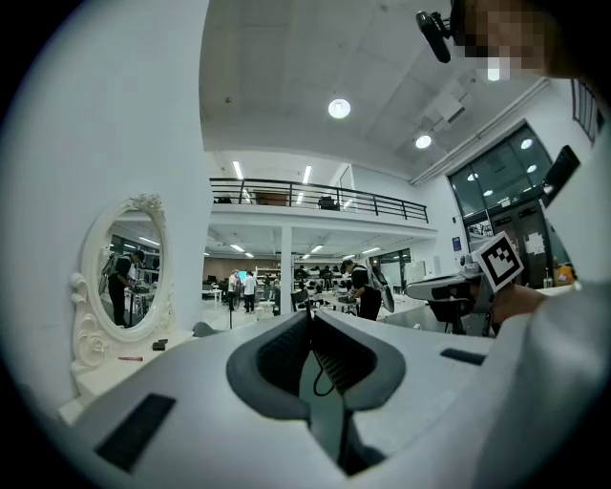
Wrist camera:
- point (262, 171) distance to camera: 598 centimetres
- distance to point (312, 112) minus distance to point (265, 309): -103 centimetres
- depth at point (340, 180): 543 centimetres
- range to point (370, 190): 445 centimetres
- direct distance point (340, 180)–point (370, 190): 146 centimetres
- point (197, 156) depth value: 89 centimetres
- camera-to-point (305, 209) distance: 336 centimetres
